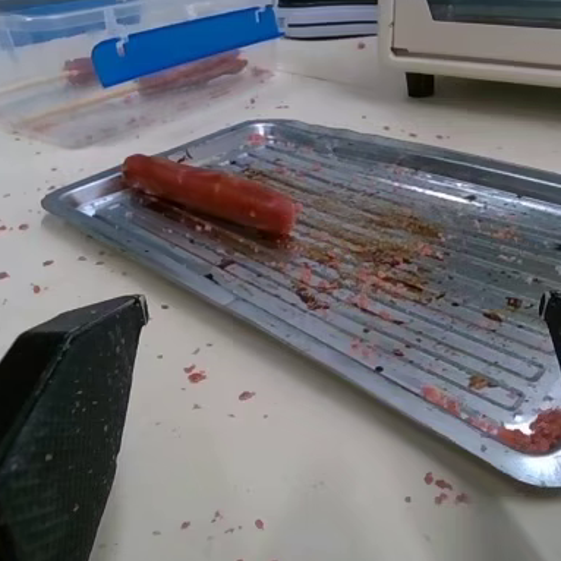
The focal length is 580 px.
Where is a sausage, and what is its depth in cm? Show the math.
Location: (217, 194)
Opposite edges: (203, 211), (216, 172)
Size in pixels = sqrt((216 - 203)^2 + (211 - 172)^2) = 41 px
True size ≈ 1.6 cm
Distance from the camera = focal length * true size / size in pixels = 580 * 1.6 / 41 = 22.6 cm
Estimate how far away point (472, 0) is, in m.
0.326
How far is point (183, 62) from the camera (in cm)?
36.0
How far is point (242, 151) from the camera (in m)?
0.311
